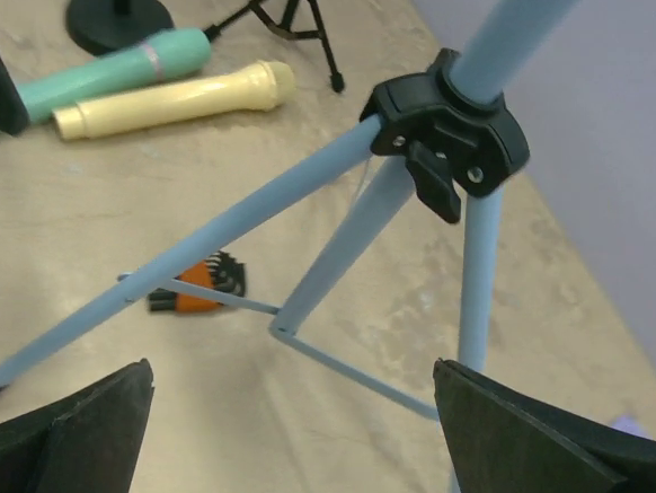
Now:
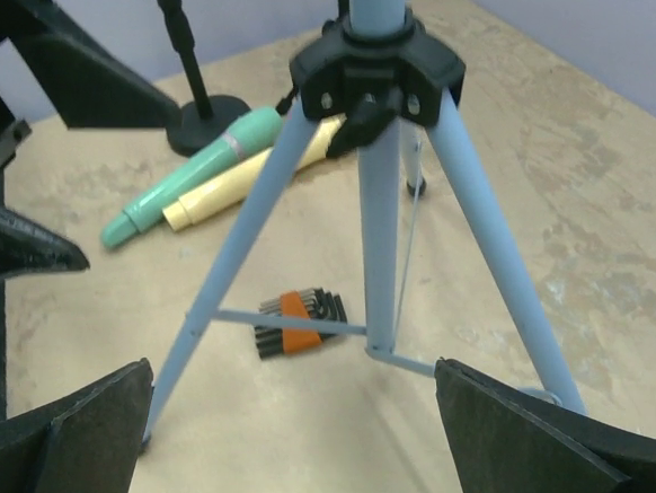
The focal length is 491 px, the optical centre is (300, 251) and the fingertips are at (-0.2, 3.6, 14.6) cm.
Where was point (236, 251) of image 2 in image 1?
[226, 233]
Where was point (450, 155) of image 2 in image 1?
[482, 221]
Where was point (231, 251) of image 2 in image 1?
[219, 232]
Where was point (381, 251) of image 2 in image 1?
[341, 257]
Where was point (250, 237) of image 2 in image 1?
[250, 227]
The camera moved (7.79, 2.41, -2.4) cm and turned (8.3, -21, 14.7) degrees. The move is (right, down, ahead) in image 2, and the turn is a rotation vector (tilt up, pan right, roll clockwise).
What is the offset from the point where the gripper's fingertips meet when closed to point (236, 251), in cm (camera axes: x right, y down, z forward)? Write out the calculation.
Same point in image 1: (226, 233)
Lens distortion: small
Without the rotation = (226, 233) rotated by (-8.3, 21, -14.7) degrees = (414, 301)
Disparity in x = 414 - 236 = 178 px
Pixels from centre = 414 - 300 = 114 px
Depth = (focal length · move right - pixels from centre · move ahead) / disparity = (491 · 7.79 - 114 · (-2.4)) / 178 = (3824.89 - (-273.6)) / 178 = 4098.49 / 178 = 23.0 cm
Right of the camera = (x - centre x) · depth / focal length = (236 - 300) · 23.0 / 491 = -3.0 cm
Down from the camera = (y - centre y) · depth / focal length = (251 - 251) · 23.0 / 491 = 0.0 cm
Offset = (right, down, depth) - fingertips = (-3.0, 0.0, 23.0) - (-0.2, 3.6, 14.6) = (-2.8, -3.6, 8.4) cm
Would closing now pinch that exact spot? no
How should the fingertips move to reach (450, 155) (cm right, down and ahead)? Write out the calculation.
Same point in image 1: (482, 221)
Lens distortion: small
Without the rotation = (482, 221) rotated by (-8.3, 21, -14.7) degrees = (719, 211)
Disparity in x = 719 - 450 = 269 px
Pixels from centre = 719 - 300 = 419 px
Depth = (focal length · move right - pixels from centre · move ahead) / disparity = (491 · 7.79 - 419 · (-2.4)) / 269 = (3824.89 - (-1005.6)) / 269 = 4830.49 / 269 = 18.0 cm
Right of the camera = (x - centre x) · depth / focal length = (450 - 300) · 18.0 / 491 = 5.5 cm
Down from the camera = (y - centre y) · depth / focal length = (155 - 251) · 18.0 / 491 = -3.5 cm
Offset = (right, down, depth) - fingertips = (5.5, -3.5, 18.0) - (-0.2, 3.6, 14.6) = (5.7, -7.1, 3.4) cm
Would closing now pinch that exact spot? no
